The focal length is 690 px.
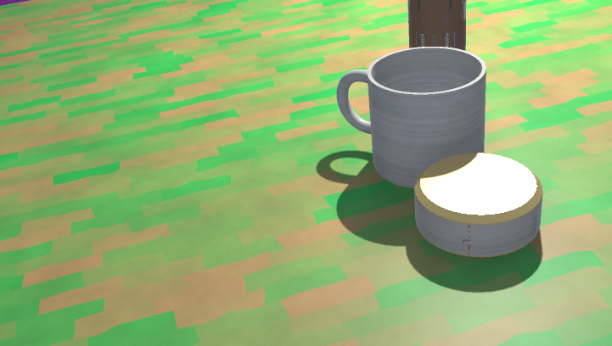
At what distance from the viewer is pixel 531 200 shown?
1.465ft

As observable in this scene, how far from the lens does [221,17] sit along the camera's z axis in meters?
0.937

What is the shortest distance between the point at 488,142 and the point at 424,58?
89 millimetres

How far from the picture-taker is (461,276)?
0.443 m

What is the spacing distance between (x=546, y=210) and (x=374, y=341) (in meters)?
0.173

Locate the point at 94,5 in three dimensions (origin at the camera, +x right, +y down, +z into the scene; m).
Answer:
(-0.322, -0.255, 1.050)

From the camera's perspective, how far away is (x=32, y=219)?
0.556 metres

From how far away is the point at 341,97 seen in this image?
22.78 inches

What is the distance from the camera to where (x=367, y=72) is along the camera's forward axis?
555mm

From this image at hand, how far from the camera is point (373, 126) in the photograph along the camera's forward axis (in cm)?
54.1

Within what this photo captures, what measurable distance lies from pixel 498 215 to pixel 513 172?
51 mm

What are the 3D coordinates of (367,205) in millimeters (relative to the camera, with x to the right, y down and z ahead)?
(47, 25, 521)

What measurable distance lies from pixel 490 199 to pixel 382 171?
0.117m

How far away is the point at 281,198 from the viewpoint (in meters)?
0.543

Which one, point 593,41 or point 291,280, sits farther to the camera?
point 593,41

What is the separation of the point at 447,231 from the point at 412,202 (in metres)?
0.072

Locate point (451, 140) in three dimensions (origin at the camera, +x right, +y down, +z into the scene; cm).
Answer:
(10.7, -2.4, 51.0)

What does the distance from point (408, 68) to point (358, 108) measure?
0.100 meters

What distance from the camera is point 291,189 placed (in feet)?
1.810
